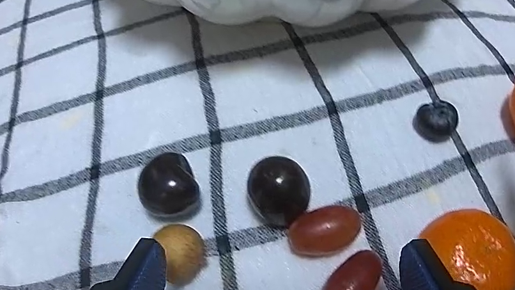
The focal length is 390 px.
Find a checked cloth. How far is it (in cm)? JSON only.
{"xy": [36, 86], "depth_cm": 21.0}
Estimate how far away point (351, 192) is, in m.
0.172
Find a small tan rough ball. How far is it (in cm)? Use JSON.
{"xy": [182, 244], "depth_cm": 14.0}
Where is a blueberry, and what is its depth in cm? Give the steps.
Pixel: (438, 118)
Opposite edges: (431, 141), (440, 100)
Apparent size = sqrt((440 - 431)^2 + (141 - 100)^2) = 42 px
Physical size ≈ 2.1 cm
Distance from the camera = focal length * physical size / apparent size = 390 * 2.1 / 42 = 19.5 cm
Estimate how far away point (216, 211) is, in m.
0.167
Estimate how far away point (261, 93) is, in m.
0.207
